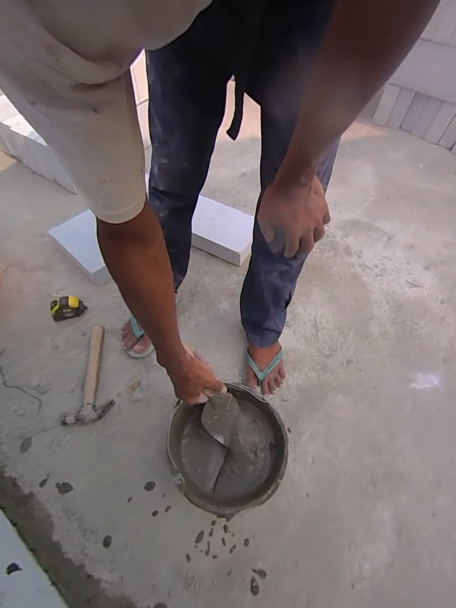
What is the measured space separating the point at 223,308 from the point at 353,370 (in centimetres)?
43.7

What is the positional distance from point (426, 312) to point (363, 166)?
824 mm

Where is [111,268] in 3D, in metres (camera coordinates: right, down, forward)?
(-0.151, -0.046, 0.394)

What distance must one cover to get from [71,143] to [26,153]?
48.20 inches

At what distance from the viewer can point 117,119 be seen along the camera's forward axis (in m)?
0.259

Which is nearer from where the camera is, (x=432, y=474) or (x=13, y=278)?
(x=432, y=474)

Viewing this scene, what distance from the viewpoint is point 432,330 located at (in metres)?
0.965

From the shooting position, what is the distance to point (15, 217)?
1.163 meters

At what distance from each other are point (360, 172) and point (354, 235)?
44.5 centimetres

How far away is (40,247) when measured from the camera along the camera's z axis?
1130 mm

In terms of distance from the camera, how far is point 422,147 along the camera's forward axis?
61.69 inches

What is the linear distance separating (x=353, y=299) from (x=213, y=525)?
77.1 centimetres

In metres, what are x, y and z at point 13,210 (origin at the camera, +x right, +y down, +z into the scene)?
(-0.841, -0.366, 1.184)

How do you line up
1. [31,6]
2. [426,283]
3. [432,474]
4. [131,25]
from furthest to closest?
[426,283] → [432,474] → [131,25] → [31,6]

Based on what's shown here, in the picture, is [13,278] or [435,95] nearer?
[13,278]

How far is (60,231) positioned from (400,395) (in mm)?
1191

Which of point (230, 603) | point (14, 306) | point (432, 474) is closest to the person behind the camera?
point (230, 603)

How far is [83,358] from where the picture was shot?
35.57 inches

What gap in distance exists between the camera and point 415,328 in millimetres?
971

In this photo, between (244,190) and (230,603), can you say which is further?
(244,190)

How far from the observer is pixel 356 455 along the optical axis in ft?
2.482

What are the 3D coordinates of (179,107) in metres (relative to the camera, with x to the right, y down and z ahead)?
(-0.092, -0.374, 0.576)

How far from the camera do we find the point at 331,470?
2.421 feet
